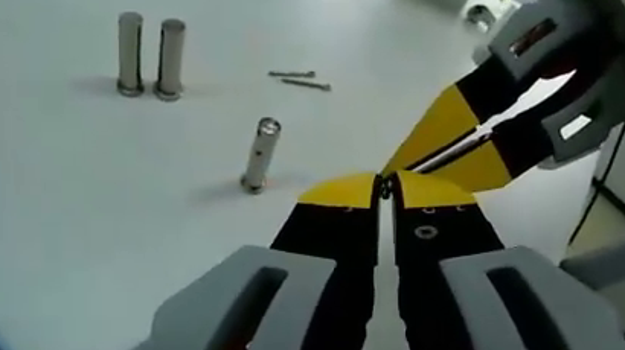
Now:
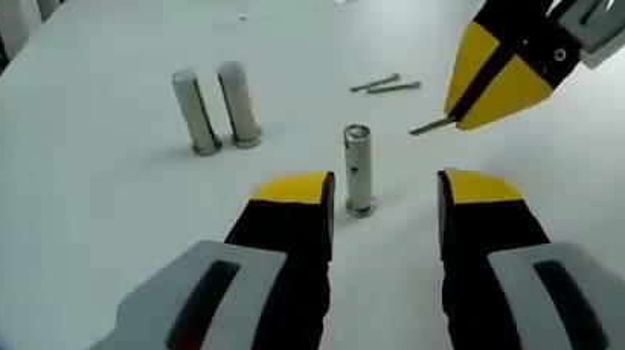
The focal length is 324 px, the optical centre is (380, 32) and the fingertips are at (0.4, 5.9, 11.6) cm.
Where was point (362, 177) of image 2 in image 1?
[263, 161]
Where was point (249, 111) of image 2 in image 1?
[178, 68]
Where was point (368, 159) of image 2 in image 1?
[272, 147]
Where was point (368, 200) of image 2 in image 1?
[261, 180]
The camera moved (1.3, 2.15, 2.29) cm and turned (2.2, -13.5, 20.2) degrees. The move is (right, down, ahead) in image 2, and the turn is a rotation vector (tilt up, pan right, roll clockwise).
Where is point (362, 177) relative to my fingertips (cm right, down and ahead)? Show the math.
In image 1: (263, 161)
Lens distortion: too large to triangulate
Estimated depth ≈ 15.8 cm
Right of the camera ≈ -0.9 cm
Down from the camera ≈ 7.7 cm
From the fingertips = (right, down, depth) - fingertips = (-0.9, 7.7, 15.8) - (0.4, 5.9, 11.6) = (-1.3, 1.8, 4.2) cm
Would closing now pinch that exact spot? no
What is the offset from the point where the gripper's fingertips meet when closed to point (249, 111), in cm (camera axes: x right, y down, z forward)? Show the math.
In image 1: (178, 68)
Lens distortion: too large to triangulate
Estimated depth ≈ 21.5 cm
Right of the camera ≈ -9.4 cm
Down from the camera ≈ 5.8 cm
From the fingertips = (right, down, depth) - fingertips = (-9.4, 5.8, 21.5) - (0.4, 5.9, 11.6) = (-9.8, -0.1, 9.9) cm
Would closing now pinch that exact spot? no
